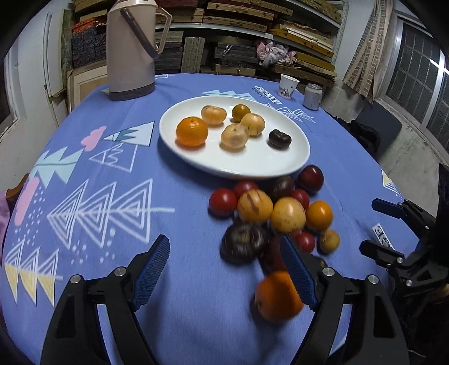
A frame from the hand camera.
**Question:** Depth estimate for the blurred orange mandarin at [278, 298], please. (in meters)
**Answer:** About 0.106 m.

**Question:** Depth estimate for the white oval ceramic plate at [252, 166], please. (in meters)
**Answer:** About 0.251 m.

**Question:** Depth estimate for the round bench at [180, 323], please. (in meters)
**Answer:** About 0.114 m.

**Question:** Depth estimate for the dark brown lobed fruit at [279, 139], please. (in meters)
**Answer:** About 0.275 m.

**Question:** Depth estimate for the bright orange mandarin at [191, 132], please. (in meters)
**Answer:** About 0.229 m.

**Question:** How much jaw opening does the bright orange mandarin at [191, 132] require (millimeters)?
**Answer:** About 47 mm.

